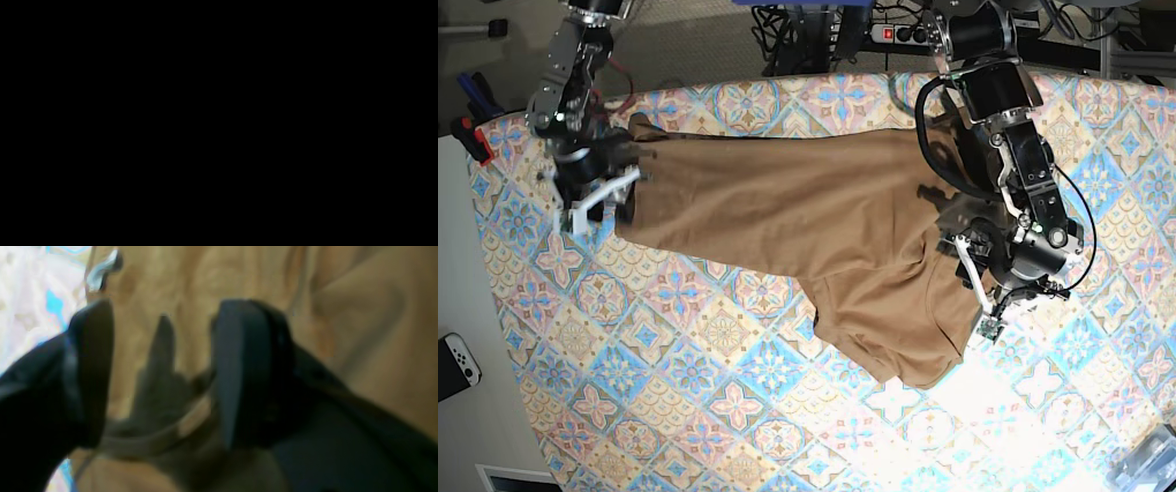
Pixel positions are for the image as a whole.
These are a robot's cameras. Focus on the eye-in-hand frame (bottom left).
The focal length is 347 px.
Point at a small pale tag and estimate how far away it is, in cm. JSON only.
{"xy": [103, 269], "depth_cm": 22.4}
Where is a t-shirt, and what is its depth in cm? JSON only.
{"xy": [337, 271], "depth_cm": 19.6}
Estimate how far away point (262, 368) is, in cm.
8.3
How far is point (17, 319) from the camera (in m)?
0.24
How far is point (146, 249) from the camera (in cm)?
21.8
